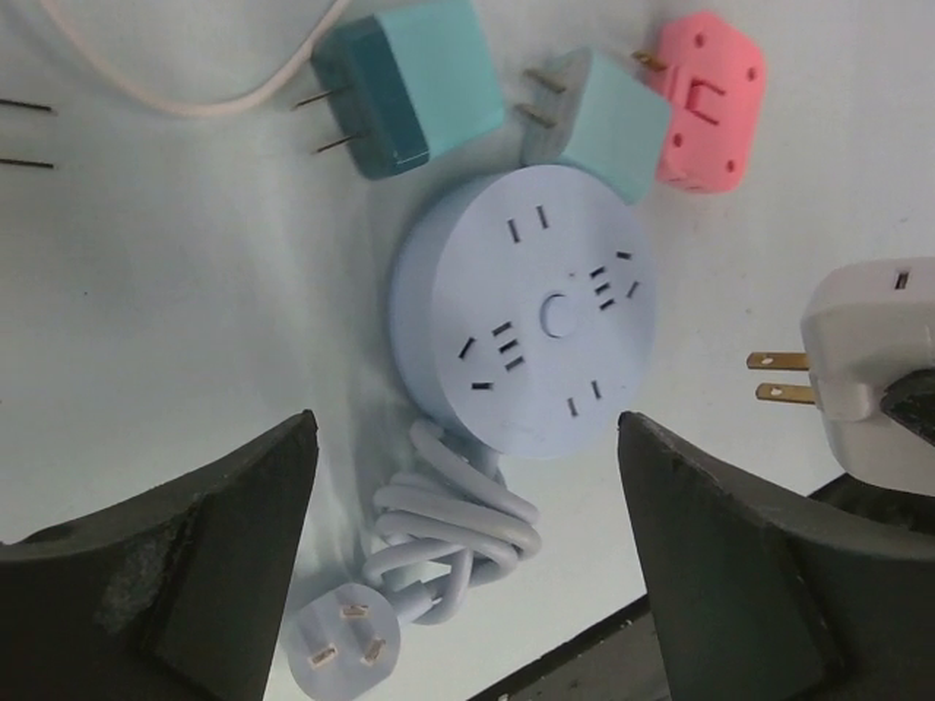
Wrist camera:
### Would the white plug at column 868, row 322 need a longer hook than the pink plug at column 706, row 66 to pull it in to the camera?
no

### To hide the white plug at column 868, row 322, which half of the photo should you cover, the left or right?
right

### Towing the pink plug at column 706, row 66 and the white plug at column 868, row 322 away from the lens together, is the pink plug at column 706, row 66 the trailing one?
no

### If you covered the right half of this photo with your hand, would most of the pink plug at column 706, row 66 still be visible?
no

